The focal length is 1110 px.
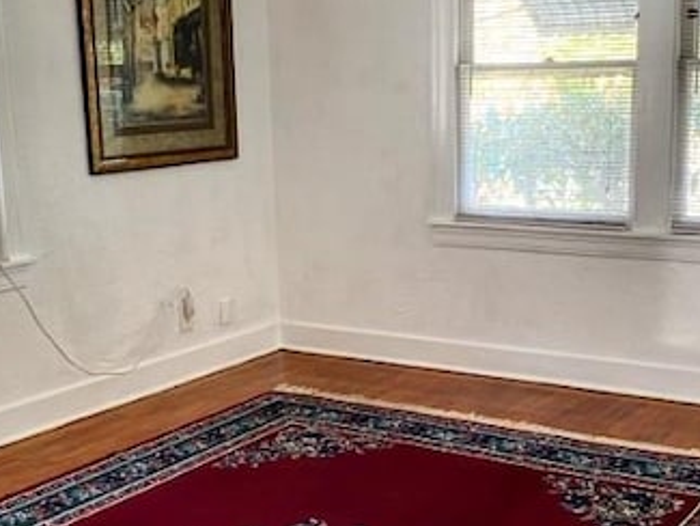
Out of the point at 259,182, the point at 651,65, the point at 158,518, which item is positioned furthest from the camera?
the point at 259,182

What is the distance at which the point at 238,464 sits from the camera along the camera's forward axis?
3.92 m

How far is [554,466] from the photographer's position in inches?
148

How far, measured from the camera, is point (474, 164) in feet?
16.2

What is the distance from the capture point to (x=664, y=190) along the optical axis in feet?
14.4

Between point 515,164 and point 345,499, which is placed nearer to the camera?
point 345,499

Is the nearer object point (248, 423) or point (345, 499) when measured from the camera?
point (345, 499)

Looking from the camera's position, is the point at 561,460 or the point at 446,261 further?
the point at 446,261

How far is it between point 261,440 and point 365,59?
1.90m

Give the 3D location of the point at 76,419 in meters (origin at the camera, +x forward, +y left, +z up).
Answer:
(4.54, 1.08, -0.63)

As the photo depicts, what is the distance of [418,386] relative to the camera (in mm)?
4816

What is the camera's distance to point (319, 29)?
206 inches

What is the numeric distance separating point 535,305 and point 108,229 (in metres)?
1.82

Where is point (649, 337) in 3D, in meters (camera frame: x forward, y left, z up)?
(4.52, -1.25, -0.31)

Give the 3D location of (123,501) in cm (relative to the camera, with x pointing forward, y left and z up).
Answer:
(362, 72, -76)

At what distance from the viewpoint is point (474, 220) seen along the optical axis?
4.91 m

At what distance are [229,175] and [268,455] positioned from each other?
5.56 ft

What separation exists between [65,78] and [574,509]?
2539 mm

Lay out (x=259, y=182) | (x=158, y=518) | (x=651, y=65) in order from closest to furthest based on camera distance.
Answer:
1. (x=158, y=518)
2. (x=651, y=65)
3. (x=259, y=182)

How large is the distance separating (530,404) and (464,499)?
1.08 m

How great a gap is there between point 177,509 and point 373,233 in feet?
6.70

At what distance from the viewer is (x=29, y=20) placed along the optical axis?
4.28m

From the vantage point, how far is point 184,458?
4.01 metres
